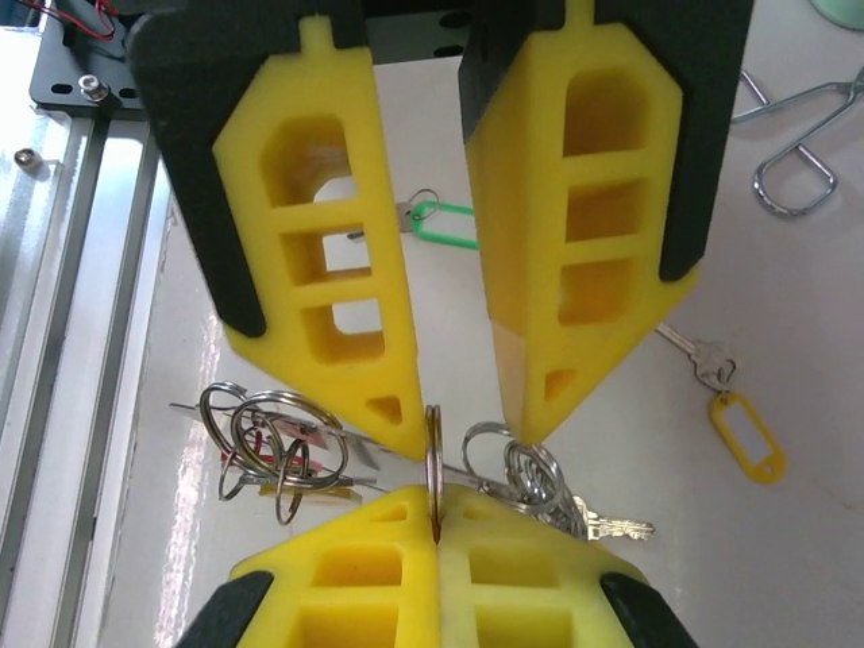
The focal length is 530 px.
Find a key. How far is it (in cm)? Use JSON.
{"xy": [601, 527], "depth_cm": 25.0}
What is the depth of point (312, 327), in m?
0.075
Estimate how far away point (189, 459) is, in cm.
24.5
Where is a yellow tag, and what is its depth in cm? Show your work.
Location: (753, 446)
Opposite edges: (719, 394), (776, 480)
Span in the image = sqrt((776 - 719)**2 + (480 - 394)**2) = 103 px
Actual span ~ 4.9 cm
Depth = focal length * actual span / span in the image = 530 * 4.9 / 103 = 25.2 cm
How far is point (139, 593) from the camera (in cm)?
23.0
